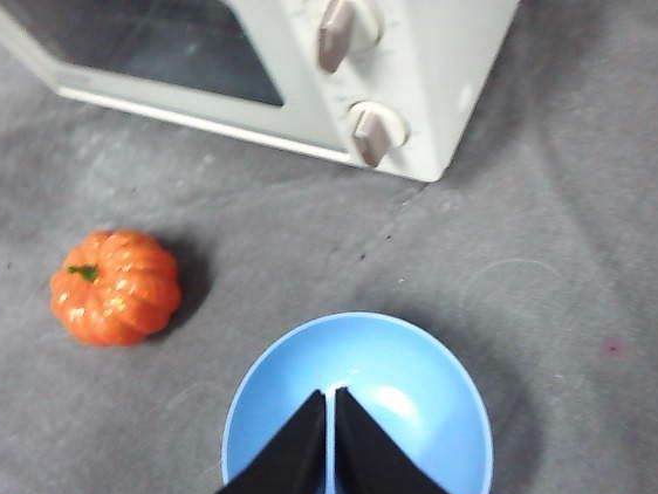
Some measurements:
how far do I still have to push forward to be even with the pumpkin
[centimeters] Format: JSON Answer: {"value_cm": 20.9}
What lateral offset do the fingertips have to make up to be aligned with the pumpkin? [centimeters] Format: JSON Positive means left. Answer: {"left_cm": 13.6}
